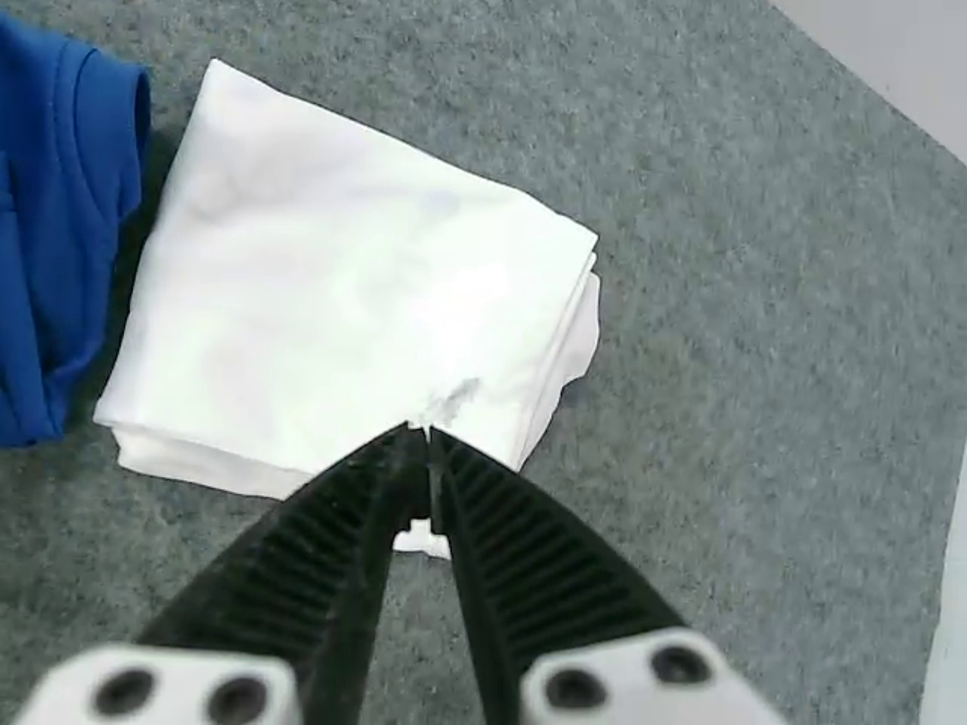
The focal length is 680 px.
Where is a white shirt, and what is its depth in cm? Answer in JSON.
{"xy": [334, 272], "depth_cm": 26.0}
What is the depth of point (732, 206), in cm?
36.0
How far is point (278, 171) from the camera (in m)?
0.254
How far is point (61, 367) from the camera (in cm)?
22.4
